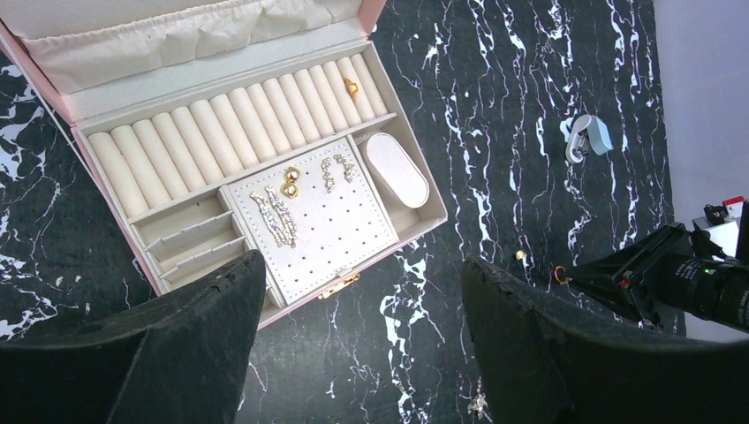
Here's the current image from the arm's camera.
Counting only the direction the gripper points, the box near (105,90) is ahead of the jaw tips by one hundred thirty-one millimetres.
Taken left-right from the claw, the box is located one hundred sixty-three millimetres to the left.
